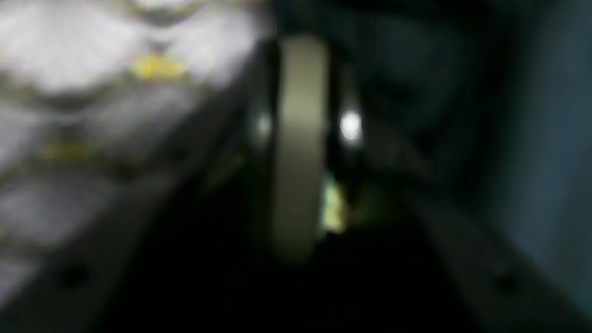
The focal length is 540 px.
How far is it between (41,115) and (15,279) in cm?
4.1

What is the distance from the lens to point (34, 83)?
4.20 inches

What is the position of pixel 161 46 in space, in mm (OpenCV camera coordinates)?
(-29, -26, 115)

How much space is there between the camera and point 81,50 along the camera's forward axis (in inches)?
4.24

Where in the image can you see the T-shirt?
(537, 92)

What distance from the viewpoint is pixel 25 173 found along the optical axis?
115 millimetres

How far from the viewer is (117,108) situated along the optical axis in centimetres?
11.8

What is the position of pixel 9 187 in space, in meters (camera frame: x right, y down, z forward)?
(-0.061, 0.004, 0.115)

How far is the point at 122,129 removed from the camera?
120mm

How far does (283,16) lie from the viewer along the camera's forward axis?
11.7 centimetres

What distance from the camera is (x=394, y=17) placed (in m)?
0.123

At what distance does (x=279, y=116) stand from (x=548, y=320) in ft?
0.180

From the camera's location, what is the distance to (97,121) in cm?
11.7
